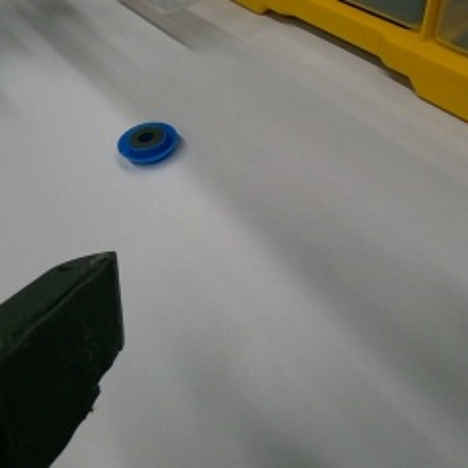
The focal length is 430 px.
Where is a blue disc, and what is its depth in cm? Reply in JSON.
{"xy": [149, 141], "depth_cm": 21.6}
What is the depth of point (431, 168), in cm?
19.7
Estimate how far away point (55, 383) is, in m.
0.064
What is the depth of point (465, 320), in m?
0.148
